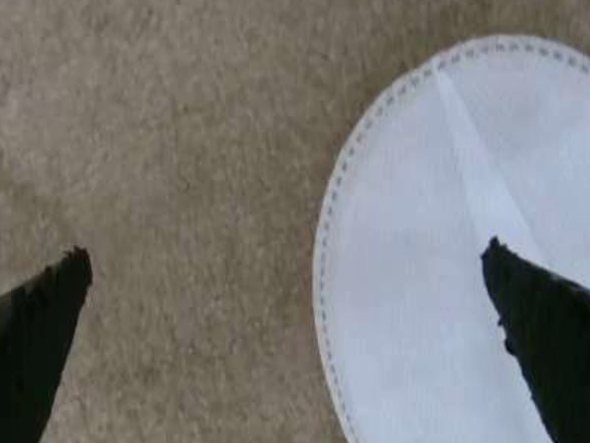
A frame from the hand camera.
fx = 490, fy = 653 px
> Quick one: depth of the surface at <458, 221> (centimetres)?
roughly 15.7 centimetres
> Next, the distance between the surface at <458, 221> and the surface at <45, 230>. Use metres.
roughly 0.153 metres
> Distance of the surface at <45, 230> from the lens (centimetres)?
roughly 18.5 centimetres
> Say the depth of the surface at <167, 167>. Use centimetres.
roughly 17.5 centimetres
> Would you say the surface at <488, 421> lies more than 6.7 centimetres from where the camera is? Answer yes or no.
yes
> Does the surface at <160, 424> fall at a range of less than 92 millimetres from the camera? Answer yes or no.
no
